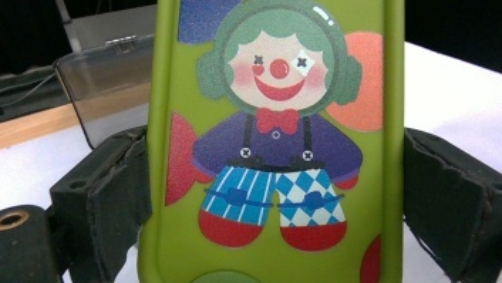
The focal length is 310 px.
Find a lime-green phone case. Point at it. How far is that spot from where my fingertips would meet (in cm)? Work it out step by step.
Where the fingertips would meet: at (268, 155), depth ≈ 11.4 cm
Lime-green phone case: at (272, 231), depth ≈ 8.4 cm
Ahead = object depth − fingertip depth = 8.4 − 11.4 = -3.0 cm
Right of the fingertips ≈ -0.1 cm
Down from the fingertips ≈ 1.9 cm
Straight-line distance = √(ahead² + right² + down²) = √((-3.0)² + (-0.1)² + 1.9²) = 3.6 cm
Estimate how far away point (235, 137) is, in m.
0.087
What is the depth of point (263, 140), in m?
0.086
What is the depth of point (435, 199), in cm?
6.9
